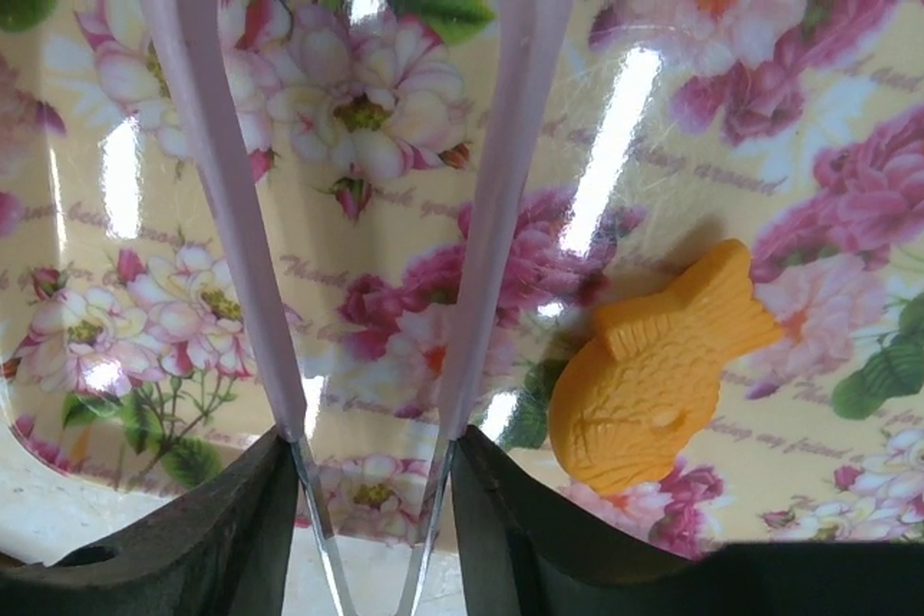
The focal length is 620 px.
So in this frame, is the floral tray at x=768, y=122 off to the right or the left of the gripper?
Right.
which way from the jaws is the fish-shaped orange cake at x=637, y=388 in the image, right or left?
Right.
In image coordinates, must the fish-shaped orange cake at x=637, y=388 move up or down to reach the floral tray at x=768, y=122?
Up.
